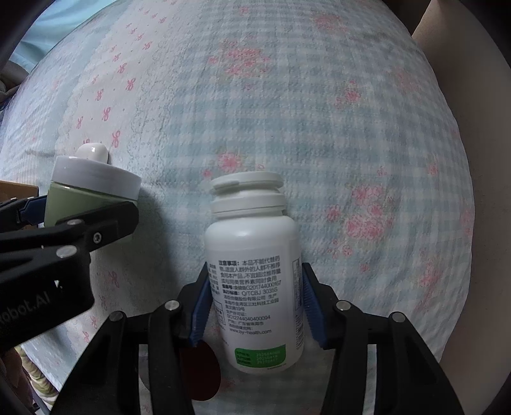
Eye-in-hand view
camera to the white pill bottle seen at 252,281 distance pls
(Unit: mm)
93 mm
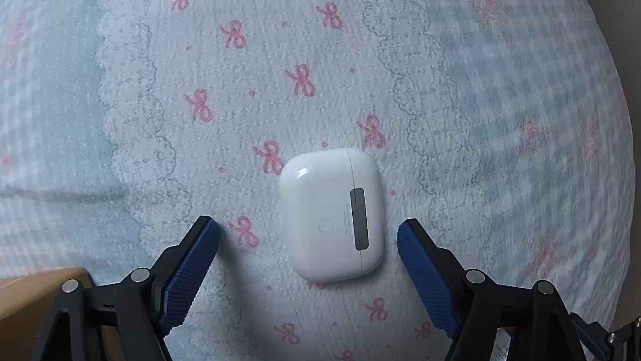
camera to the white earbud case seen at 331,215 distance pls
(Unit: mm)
109 mm
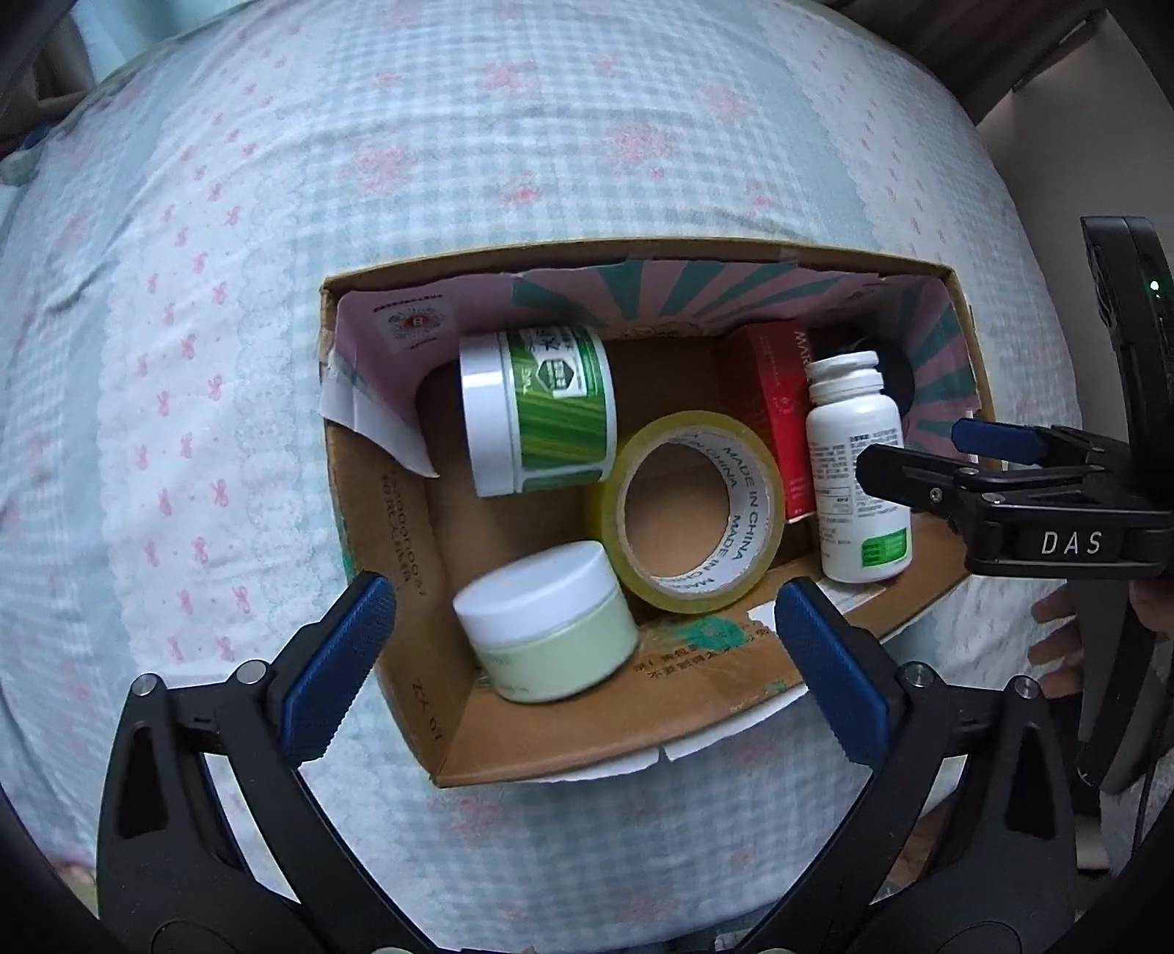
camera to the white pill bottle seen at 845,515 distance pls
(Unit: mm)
187 mm
